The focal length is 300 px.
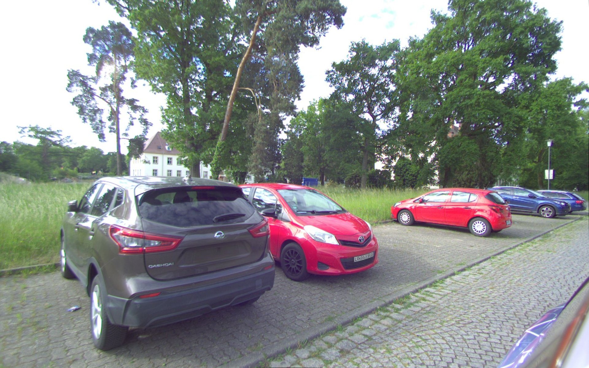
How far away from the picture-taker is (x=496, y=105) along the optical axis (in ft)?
113

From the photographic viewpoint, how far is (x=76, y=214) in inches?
169

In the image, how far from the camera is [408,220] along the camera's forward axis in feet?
37.7

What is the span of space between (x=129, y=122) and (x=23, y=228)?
1609 inches

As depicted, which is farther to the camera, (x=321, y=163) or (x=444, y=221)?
(x=321, y=163)

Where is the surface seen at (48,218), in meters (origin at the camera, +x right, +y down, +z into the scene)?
(-4.85, 0.73, 6.08)

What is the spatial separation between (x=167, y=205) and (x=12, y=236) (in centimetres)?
452

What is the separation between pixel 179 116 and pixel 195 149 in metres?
3.71

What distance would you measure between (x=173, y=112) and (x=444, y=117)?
35460 mm

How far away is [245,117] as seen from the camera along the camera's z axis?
103ft

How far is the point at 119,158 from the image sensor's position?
39.5 meters

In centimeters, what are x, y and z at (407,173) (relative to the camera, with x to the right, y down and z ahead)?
(2243, -132, 5826)

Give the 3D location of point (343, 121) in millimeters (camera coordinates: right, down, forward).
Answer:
(5843, -6234, 33597)

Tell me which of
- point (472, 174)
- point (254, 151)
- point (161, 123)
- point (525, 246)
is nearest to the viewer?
point (525, 246)

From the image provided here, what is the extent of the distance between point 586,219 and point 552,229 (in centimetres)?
683

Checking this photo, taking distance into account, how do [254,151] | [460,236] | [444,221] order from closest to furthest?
[460,236]
[444,221]
[254,151]

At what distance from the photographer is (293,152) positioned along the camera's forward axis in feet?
191

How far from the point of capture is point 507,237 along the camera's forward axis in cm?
941

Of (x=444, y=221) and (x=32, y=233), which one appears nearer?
(x=32, y=233)

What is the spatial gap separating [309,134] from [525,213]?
1558 inches

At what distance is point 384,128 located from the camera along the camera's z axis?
34.0 m

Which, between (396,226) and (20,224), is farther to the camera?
(396,226)

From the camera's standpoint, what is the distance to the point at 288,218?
510 cm
